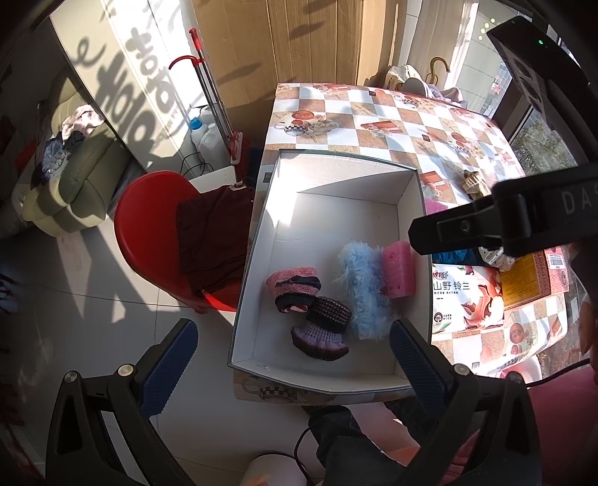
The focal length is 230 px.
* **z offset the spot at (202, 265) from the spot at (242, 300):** 15.0 in
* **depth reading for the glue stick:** no glue stick visible
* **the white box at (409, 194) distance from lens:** 12.1 in
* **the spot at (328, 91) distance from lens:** 20.0 in
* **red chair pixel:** (157, 239)
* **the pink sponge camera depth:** 10.3 in
